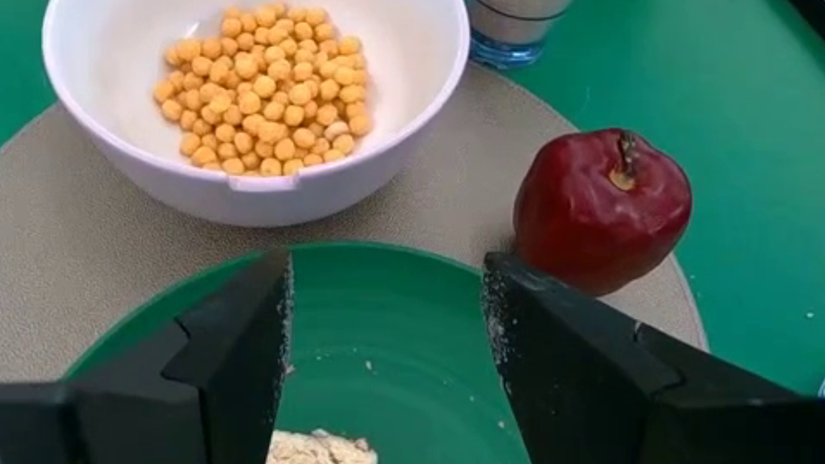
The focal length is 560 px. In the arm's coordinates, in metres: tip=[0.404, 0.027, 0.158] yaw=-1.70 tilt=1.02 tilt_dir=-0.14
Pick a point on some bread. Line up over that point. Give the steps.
Bread: at (323, 459)
Where the gripper would land: (356, 436)
Offset right in the image ≈ -0.012 m
Offset up in the image ≈ -0.008 m
Image right, in the arm's axes = (cos(yaw), sin(yaw)) = (cos(-1.70), sin(-1.70)) = (-0.129, -0.992)
Image up, in the arm's axes = (-sin(yaw), cos(yaw)) = (0.992, -0.129)
Move = offset right * image right + offset up * image up = -0.012 * (-0.129, -0.992) + (-0.008) * (0.992, -0.129) = (-0.006, 0.013) m
Target = tip + move = (0.404, 0.027) + (-0.006, 0.013) = (0.398, 0.040) m
Distance to move = sqrt((-0.006)^2 + 0.013^2) = 0.014 m
Already lined up (within 0.02 m)? 0.014 < 0.02, so yes
